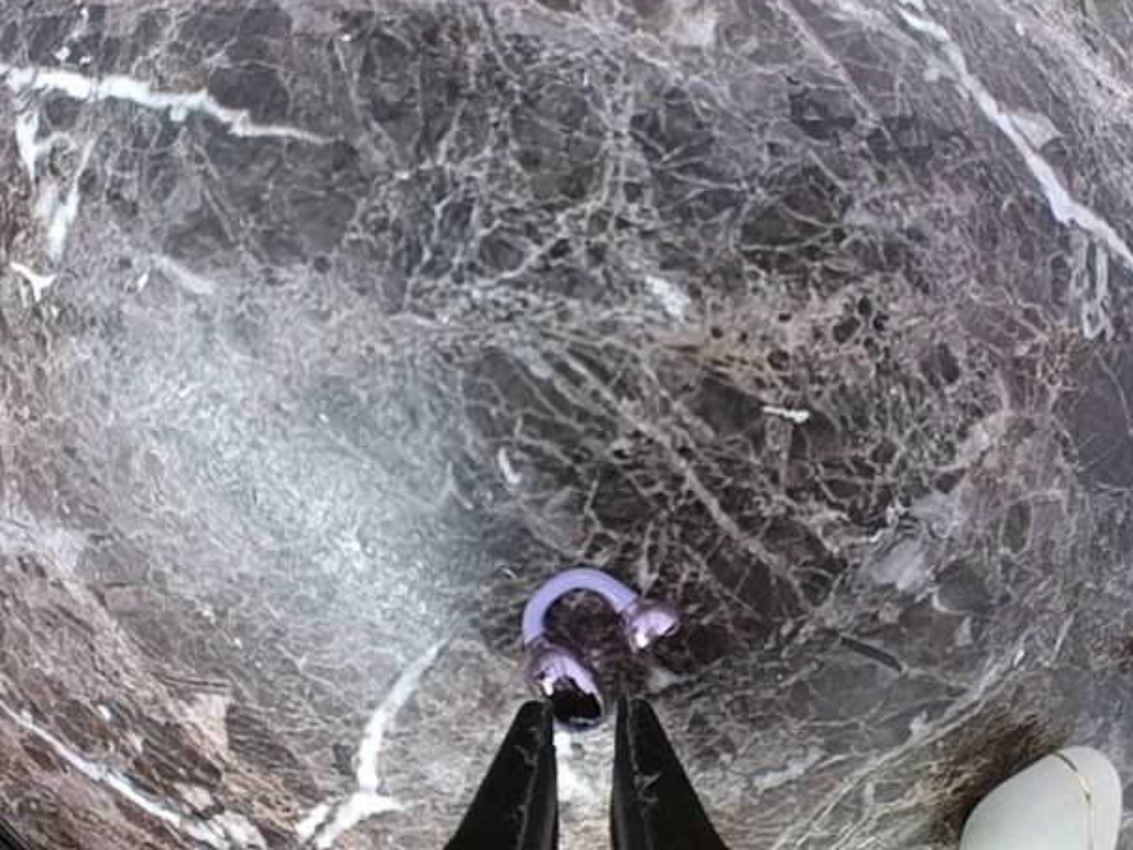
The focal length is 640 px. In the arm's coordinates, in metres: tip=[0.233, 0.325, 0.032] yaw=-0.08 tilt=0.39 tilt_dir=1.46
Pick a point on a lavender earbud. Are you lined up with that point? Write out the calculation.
Lavender earbud: at (559, 676)
Spot straight below the gripper: (583, 682)
Gap right in the picture ≈ -0.005 m
Gap up in the picture ≈ 0.002 m
Picture right, in the arm's axes = (cos(yaw), sin(yaw)) = (cos(-0.08), sin(-0.08)) = (0.997, -0.080)
Picture up, in the arm's axes = (-sin(yaw), cos(yaw)) = (0.080, 0.997)
Move = gap right × picture right + gap up × picture up = -0.005 × (0.997, -0.080) + 0.002 × (0.080, 0.997) = (-0.005, 0.002) m
Target = tip + move = (0.233, 0.325) + (-0.005, 0.002) = (0.228, 0.327) m
Length of the move = √((-0.005)² + 0.002²) = 0.005 m
Lined up (within 0.02 m)? 0.005 < 0.02, so yes
